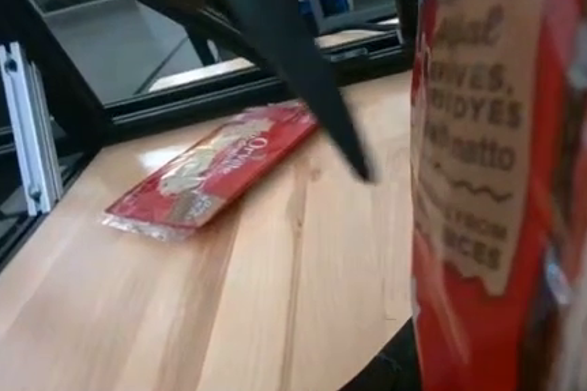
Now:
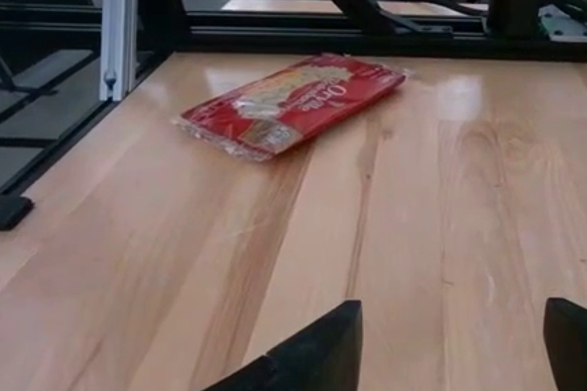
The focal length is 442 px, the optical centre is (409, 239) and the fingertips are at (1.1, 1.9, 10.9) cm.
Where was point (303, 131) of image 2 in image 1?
[225, 195]
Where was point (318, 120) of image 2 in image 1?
[240, 180]
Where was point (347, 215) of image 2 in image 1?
[280, 271]
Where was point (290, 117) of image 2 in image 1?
[212, 184]
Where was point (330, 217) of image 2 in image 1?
[262, 278]
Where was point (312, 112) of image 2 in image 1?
[234, 173]
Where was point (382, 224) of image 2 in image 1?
[316, 271]
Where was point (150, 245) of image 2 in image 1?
[78, 362]
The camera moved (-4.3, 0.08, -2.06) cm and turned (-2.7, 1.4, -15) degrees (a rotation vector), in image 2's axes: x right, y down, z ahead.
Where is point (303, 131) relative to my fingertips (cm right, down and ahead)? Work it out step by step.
In image 1: (225, 195)
Lens distortion: small
Corrected for the turn = (225, 195) rotated by (2.7, -1.4, 15) degrees = (232, 125)
Disparity in x = 232 - 303 = -71 px
Pixels from centre = 232 - 409 = -177 px
Depth = (focal length × move right - pixels from centre × move ahead) / disparity = (442 × (-4.3) - (-177) × (-2.06)) / (-71) = (-1900.6 - 364.62) / (-71) = -2265.22 / (-71) = 31.9 cm
Right of the camera = (x - centre x) × depth / focal length = (303 - 409) × 31.9 / 442 = -7.7 cm
Down from the camera = (y - centre y) × depth / focal length = (131 - 239) × 31.9 / 442 = -7.8 cm
From the fingertips = (right, down, depth) - fingertips = (-7.7, -7.8, 31.9) - (1.1, 1.9, 10.9) = (-8.8, -9.7, 21.0) cm
If I closed now, would that point be between the fingertips? no
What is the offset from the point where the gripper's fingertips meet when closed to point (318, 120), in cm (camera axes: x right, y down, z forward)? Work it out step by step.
In image 1: (240, 180)
Lens distortion: small
Corrected for the turn = (240, 180) rotated by (2.7, -1.4, 15) degrees = (250, 114)
Disparity in x = 250 - 318 = -68 px
Pixels from centre = 250 - 409 = -159 px
Depth = (focal length × move right - pixels from centre × move ahead) / disparity = (442 × (-4.3) - (-159) × (-2.06)) / (-68) = (-1900.6 - 327.54) / (-68) = -2228.14 / (-68) = 32.8 cm
Right of the camera = (x - centre x) × depth / focal length = (318 - 409) × 32.8 / 442 = -6.8 cm
Down from the camera = (y - centre y) × depth / focal length = (120 - 239) × 32.8 / 442 = -8.8 cm
From the fingertips = (right, down, depth) - fingertips = (-6.8, -8.8, 32.8) - (1.1, 1.9, 10.9) = (-7.9, -10.7, 21.9) cm
If I closed now, would that point be between the fingertips? no
